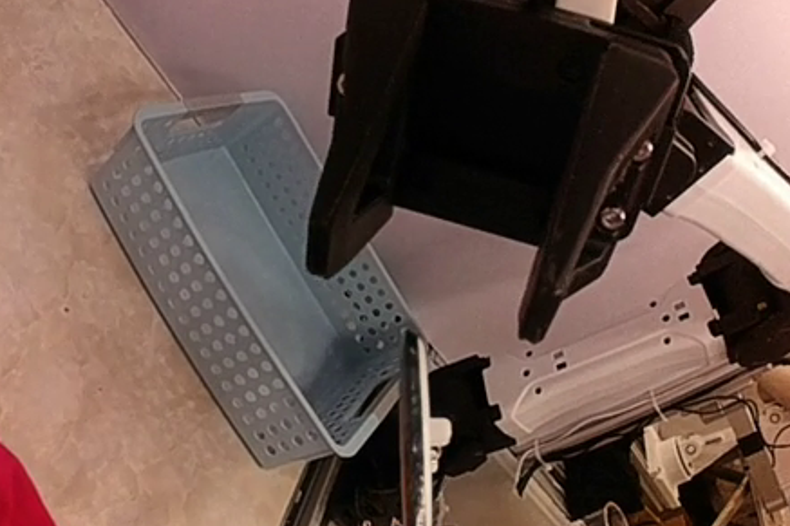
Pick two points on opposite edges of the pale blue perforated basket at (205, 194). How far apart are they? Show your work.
Physical span: about 29.3 cm
Edges: (161, 107), (363, 441)
Apparent span = sqrt((363 - 161)^2 + (441 - 107)^2) = 390 px
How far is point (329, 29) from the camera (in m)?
0.62
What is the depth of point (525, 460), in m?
0.80
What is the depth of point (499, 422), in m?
0.50
